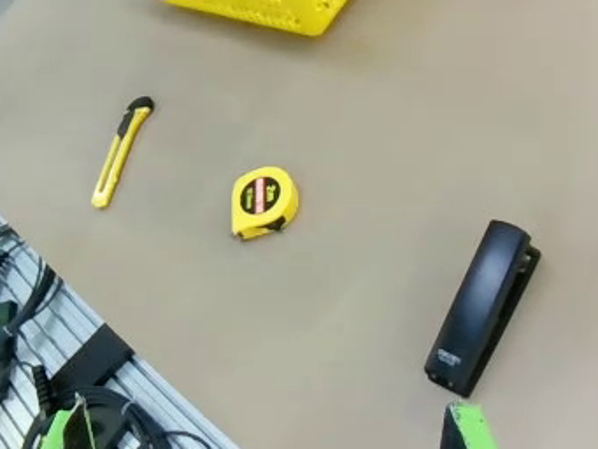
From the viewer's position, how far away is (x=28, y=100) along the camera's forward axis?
838 millimetres

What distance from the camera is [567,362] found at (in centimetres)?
39.9

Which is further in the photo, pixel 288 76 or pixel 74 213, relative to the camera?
pixel 74 213

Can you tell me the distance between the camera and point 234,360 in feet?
1.66

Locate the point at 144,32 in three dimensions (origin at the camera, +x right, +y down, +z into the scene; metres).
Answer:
(-0.200, -0.251, 0.787)

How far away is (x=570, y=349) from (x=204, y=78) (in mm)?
479

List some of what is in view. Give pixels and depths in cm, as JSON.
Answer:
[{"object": "utility knife", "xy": [123, 151], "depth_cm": 67.7}]

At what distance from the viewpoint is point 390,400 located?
0.44 meters

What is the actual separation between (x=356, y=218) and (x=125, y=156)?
295mm

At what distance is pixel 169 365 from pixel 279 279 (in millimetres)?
122

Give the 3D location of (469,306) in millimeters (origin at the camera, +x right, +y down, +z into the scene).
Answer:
(111, 53, 401)

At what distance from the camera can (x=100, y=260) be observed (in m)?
0.62

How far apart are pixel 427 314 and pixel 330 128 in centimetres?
20.5

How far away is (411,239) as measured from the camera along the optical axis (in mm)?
492

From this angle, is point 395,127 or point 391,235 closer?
point 391,235

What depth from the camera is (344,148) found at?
1.840ft

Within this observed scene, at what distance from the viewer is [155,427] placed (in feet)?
2.20

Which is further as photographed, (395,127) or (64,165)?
(64,165)
